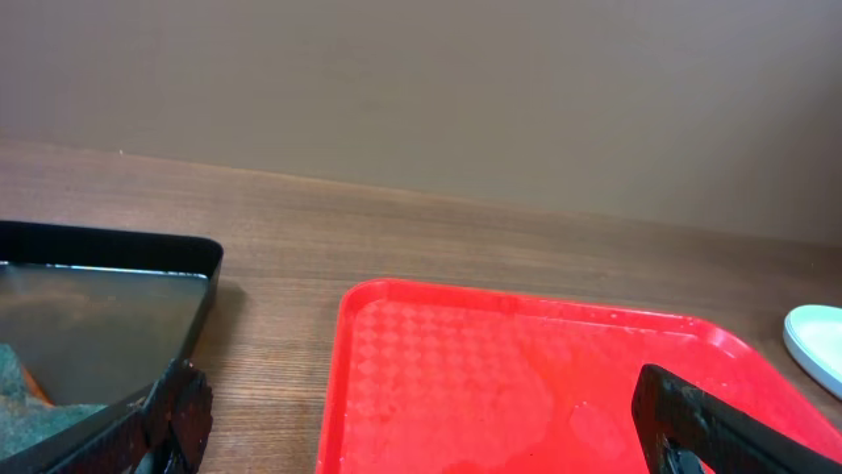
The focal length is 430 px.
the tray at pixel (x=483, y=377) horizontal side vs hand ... right
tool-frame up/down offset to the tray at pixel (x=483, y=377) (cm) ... down: 17.4
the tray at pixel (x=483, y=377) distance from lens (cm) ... 33.6
